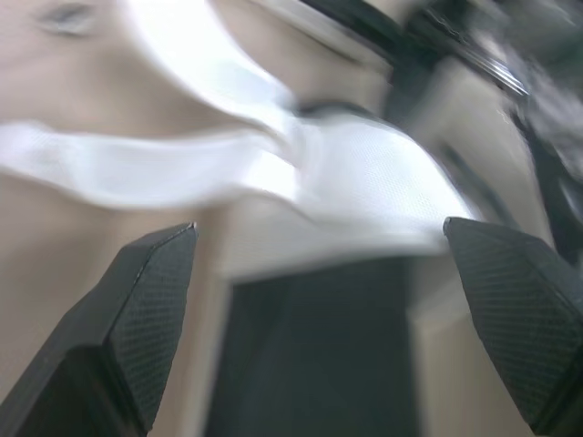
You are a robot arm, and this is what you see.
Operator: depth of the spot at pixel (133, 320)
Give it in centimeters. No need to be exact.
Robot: 6 cm.
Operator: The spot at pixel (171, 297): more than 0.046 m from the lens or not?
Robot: Yes.
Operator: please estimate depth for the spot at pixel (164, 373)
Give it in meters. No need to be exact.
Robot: 0.07 m.
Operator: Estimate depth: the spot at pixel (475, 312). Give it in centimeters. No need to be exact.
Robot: 9 cm.
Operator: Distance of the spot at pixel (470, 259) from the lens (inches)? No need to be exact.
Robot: 4 in.
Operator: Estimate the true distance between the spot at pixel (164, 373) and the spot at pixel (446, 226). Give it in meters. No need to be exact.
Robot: 0.08 m.
